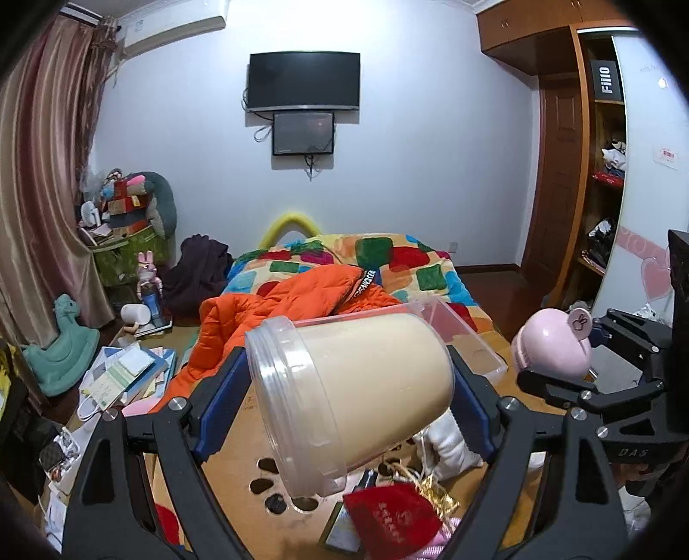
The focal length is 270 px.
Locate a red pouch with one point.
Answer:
(392, 521)

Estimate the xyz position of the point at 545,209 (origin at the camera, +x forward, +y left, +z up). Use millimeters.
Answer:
(1776, -1770, 604)

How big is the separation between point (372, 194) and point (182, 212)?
4.483ft

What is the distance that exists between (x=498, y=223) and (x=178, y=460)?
257.6 cm

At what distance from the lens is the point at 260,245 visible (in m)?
1.82

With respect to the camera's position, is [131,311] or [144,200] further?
[144,200]

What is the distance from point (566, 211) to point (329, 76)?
80.71 inches

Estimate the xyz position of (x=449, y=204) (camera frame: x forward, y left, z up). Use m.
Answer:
(1.944, -0.836, 0.586)

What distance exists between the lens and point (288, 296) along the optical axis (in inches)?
18.08

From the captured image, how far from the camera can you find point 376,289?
55.3 centimetres

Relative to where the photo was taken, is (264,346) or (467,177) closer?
(264,346)

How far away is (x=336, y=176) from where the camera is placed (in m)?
1.71

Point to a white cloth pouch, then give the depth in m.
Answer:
(448, 440), 0.188 m

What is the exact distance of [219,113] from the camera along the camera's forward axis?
1358 mm

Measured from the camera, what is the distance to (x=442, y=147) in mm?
1715

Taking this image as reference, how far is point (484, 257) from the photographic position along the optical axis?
7.376 feet

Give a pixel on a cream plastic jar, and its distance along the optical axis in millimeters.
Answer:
(358, 396), 70 millimeters

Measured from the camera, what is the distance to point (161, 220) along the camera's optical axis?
4.596ft

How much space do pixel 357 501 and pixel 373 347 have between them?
7.07 inches

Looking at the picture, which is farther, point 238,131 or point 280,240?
point 280,240
